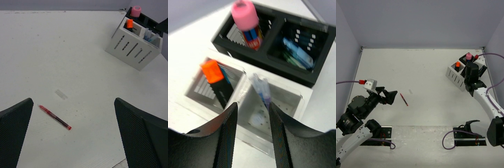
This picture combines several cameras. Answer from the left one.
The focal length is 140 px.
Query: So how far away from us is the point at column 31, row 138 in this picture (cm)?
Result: 35.5 centimetres
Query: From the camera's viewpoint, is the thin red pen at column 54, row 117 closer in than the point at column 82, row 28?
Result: Yes
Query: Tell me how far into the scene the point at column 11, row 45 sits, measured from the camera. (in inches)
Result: 19.1 inches
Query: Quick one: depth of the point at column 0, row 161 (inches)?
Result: 3.4 inches
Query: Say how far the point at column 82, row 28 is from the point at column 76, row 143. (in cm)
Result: 52.1 centimetres
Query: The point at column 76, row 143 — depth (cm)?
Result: 38.7 centimetres
